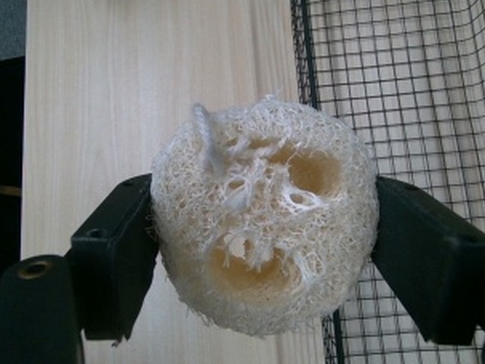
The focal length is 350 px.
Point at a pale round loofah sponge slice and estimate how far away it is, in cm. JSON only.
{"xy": [264, 191], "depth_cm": 7.3}
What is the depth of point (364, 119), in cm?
28.2
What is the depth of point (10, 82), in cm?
42.9
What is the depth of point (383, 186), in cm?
8.5
